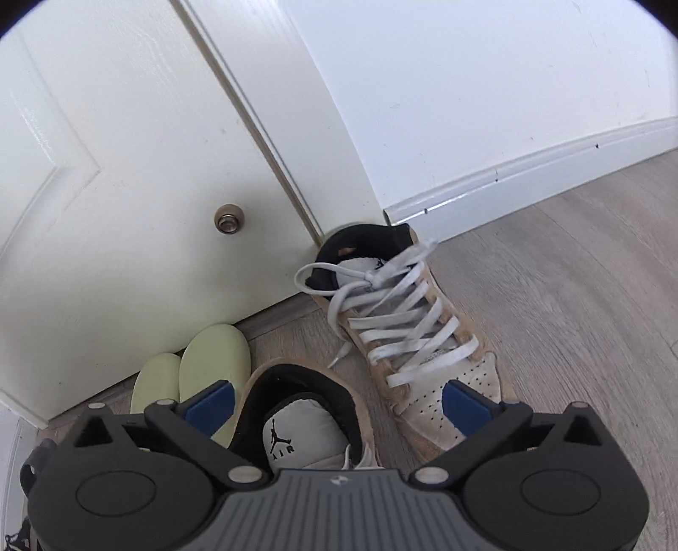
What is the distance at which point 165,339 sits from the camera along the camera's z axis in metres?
0.381

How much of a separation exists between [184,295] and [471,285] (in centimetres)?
31.9

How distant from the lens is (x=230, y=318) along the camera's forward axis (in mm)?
377

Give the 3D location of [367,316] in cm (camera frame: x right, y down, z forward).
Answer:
(2.0, 0.6, 21.7)

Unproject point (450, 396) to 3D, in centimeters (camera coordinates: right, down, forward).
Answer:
(4.3, 3.4, 11.3)

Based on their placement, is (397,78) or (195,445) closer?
(195,445)

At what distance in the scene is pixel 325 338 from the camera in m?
0.336

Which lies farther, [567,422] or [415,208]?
[415,208]

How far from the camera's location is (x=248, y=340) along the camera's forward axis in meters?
0.382

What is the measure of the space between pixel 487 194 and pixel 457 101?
0.376ft

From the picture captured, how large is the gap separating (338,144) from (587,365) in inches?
11.42

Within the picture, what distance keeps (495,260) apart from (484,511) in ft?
1.029

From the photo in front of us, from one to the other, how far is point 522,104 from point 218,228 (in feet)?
1.195

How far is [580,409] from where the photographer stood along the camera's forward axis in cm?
7.1

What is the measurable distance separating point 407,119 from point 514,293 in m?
0.198

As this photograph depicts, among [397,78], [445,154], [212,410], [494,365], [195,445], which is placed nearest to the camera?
[195,445]

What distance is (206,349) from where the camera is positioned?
0.346m

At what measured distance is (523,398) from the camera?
207 mm

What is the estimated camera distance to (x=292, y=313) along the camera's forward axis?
37.9cm

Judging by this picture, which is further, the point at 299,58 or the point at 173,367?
the point at 173,367

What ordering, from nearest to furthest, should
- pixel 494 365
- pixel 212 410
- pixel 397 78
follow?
pixel 212 410 → pixel 494 365 → pixel 397 78

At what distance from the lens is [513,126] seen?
0.276 metres

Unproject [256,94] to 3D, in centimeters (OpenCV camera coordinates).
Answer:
(-7.0, -18.3, 22.1)
